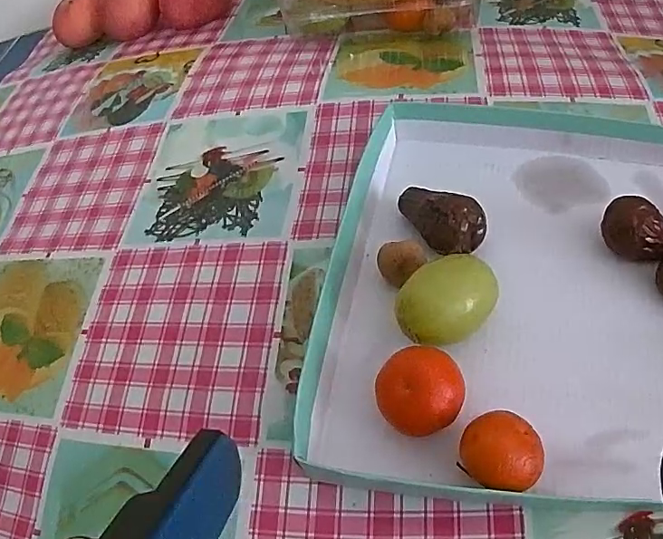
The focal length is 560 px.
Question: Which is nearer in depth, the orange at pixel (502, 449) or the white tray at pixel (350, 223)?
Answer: orange

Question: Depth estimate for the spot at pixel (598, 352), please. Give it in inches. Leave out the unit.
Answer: 9.6

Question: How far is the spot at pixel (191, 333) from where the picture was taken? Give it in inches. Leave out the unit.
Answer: 11.8

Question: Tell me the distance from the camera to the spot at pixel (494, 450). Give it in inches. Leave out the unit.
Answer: 7.9

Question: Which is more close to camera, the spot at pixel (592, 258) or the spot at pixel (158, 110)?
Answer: spot at pixel (592, 258)

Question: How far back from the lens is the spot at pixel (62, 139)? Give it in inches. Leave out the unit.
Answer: 17.4

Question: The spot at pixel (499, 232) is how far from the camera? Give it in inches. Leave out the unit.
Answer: 11.7

